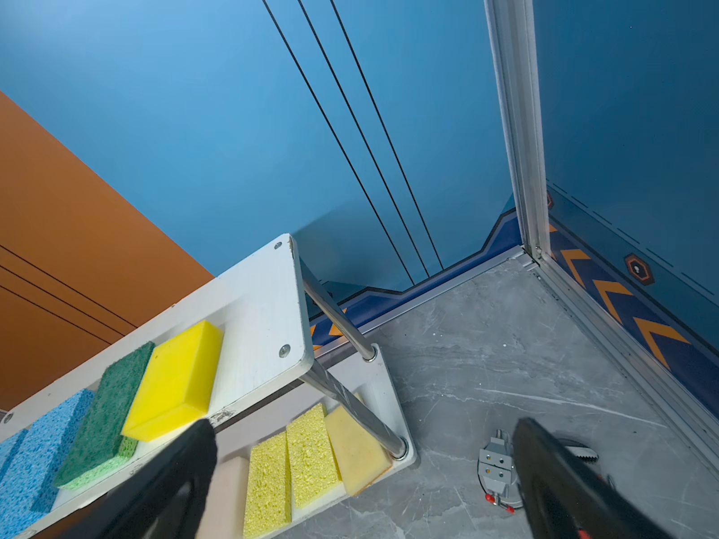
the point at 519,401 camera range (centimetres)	47.2
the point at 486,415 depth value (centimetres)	48.2
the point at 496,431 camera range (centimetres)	46.1
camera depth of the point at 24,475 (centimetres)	31.3
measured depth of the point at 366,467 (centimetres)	43.6
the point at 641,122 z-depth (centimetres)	30.4
